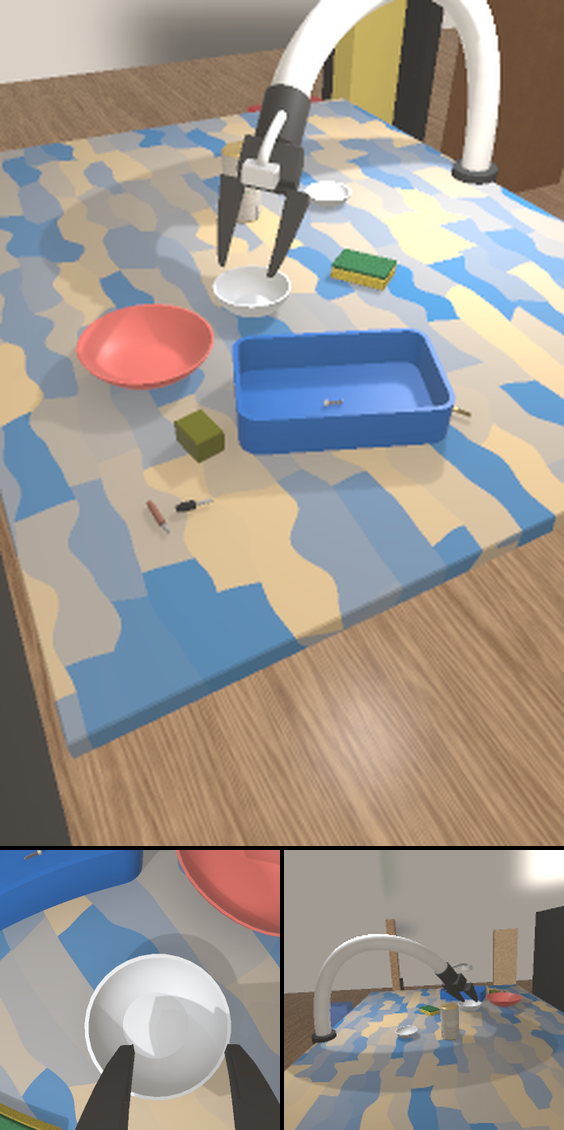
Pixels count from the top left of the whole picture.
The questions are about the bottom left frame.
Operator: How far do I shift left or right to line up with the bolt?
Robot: About 6.5 inches left.
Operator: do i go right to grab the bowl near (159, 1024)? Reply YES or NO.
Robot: NO
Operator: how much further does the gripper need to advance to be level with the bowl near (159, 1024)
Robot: Approx. 1.7 inches.
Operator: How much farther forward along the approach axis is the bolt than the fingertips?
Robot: That'd be 6.3 inches.
